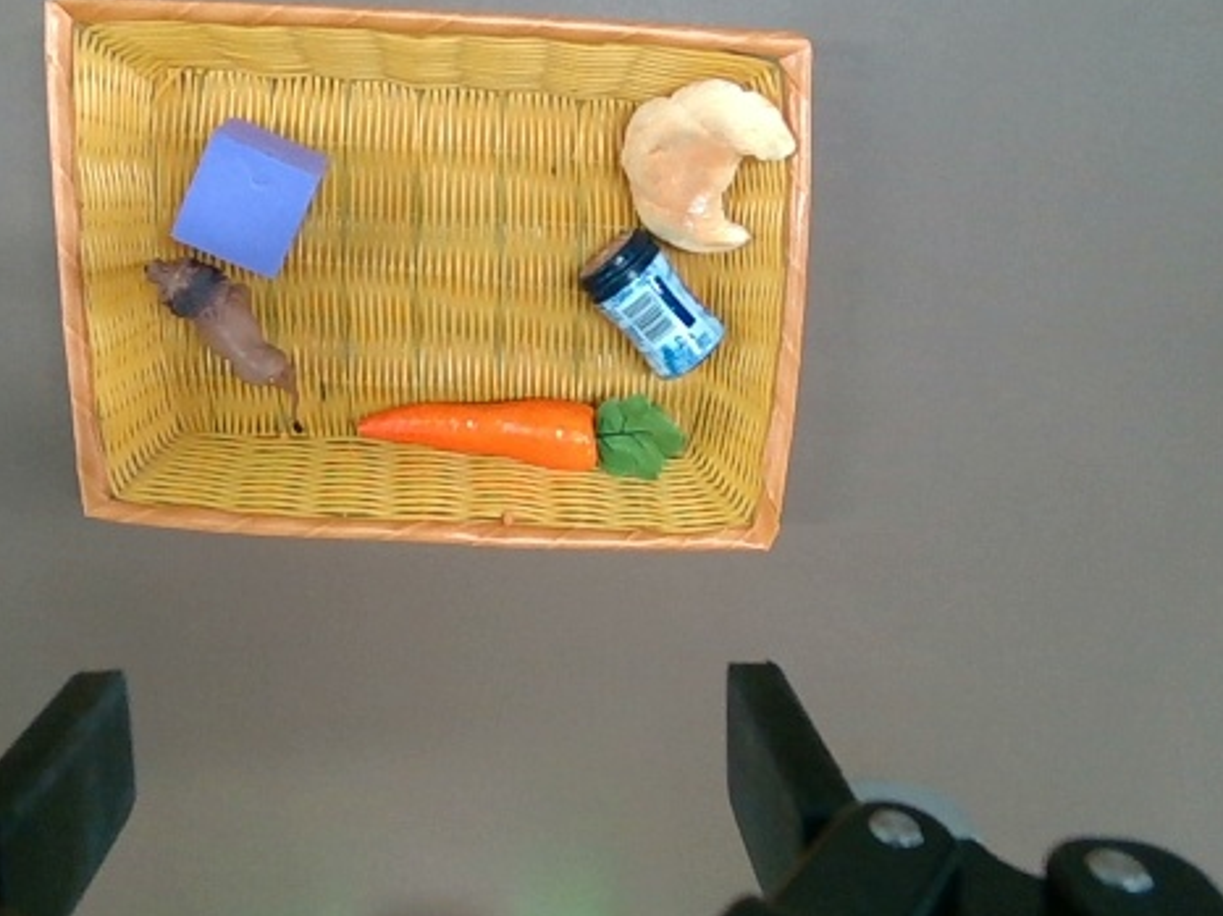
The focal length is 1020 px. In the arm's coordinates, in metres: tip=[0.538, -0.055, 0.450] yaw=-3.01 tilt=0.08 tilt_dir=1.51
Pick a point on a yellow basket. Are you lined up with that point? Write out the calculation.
Yellow basket: pixel (66, 284)
Where the gripper would land: (484, 265)
Offset right in the image ≈ -0.220 m
Offset up in the image ≈ 0.003 m
Image right, in the arm's axes = (cos(yaw), sin(yaw)) = (cos(-3.01), sin(-3.01)) = (-0.991, -0.131)
Image up, in the arm's axes = (-sin(yaw), cos(yaw)) = (0.131, -0.991)
Move = offset right · image right + offset up · image up = -0.220 · (-0.991, -0.131) + 0.003 · (0.131, -0.991) = (0.218, 0.026) m
Target = tip + move = (0.538, -0.055) + (0.218, 0.026) = (0.756, -0.029) m
Length of the move = √(0.218² + 0.026²) = 0.220 m
Lined up (within 0.02 m)? 0.220 ≥ 0.02, so no
